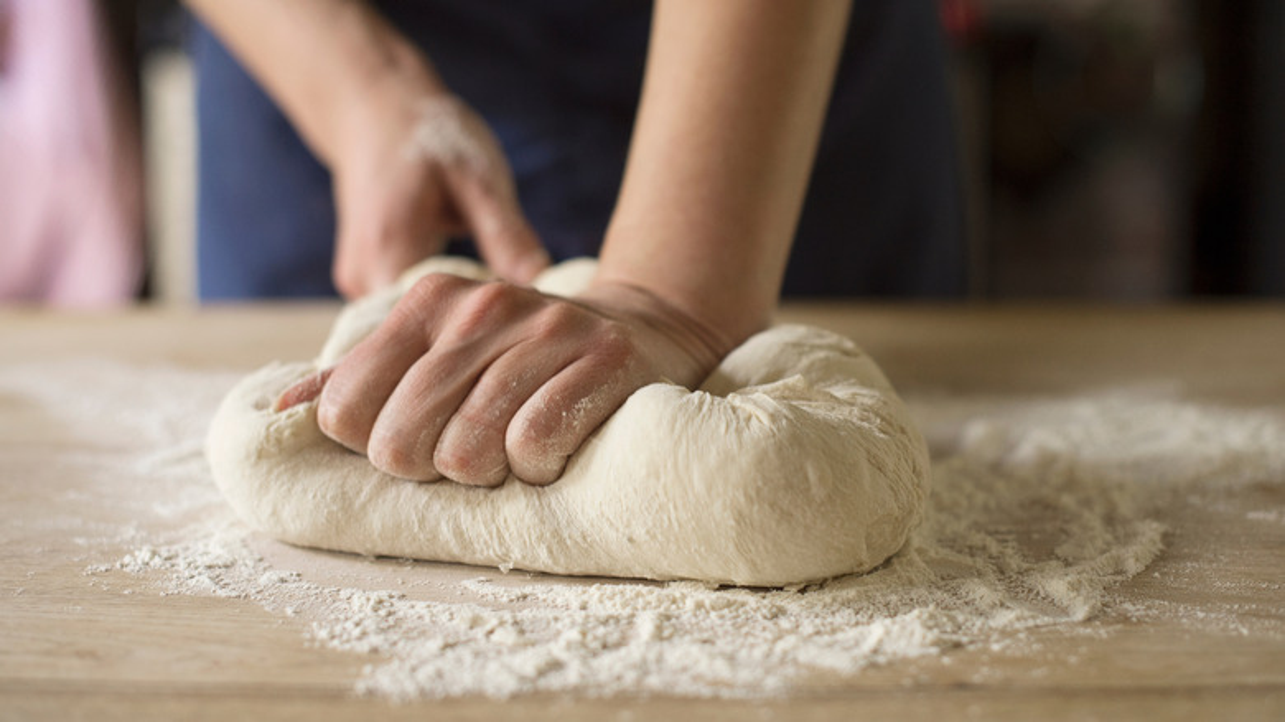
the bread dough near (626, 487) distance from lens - 56.0 centimeters.
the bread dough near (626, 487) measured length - 27.0 centimeters.
